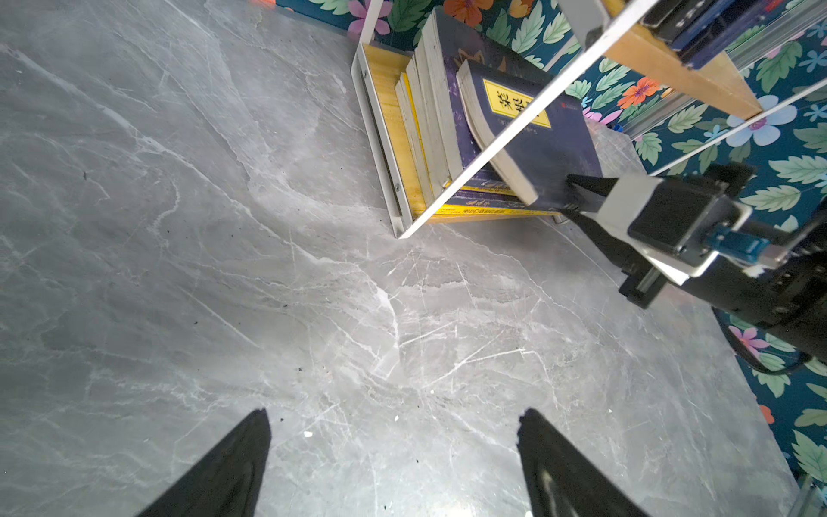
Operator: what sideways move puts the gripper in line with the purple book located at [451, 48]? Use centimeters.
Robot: 5.2cm right.
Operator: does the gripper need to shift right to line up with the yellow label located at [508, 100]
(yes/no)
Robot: Yes.
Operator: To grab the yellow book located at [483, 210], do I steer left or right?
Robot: Right.
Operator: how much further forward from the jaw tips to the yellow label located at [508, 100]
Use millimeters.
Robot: Approx. 224mm.
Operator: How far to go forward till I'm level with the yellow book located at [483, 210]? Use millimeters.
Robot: Approx. 224mm.
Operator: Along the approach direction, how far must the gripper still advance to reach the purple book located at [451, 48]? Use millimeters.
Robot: Approx. 244mm.
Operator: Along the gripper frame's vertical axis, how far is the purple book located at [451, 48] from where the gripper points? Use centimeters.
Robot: 13.1cm up.
